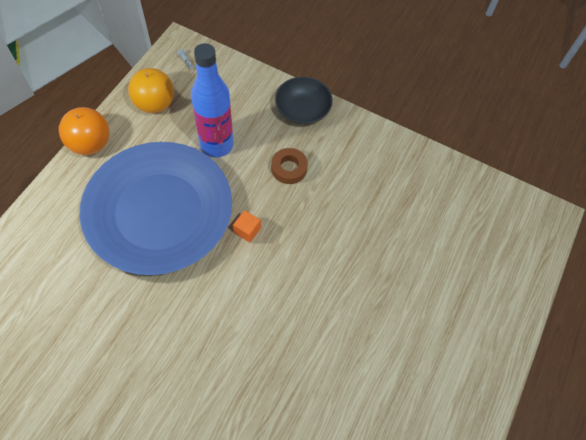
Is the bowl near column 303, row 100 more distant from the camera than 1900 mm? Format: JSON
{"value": false}
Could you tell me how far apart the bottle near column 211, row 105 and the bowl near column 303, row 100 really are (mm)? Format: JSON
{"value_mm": 241}
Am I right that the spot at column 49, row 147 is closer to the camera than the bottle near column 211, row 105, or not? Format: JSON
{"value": false}
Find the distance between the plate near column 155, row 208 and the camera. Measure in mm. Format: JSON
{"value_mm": 948}
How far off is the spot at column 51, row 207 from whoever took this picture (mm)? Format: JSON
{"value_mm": 945}
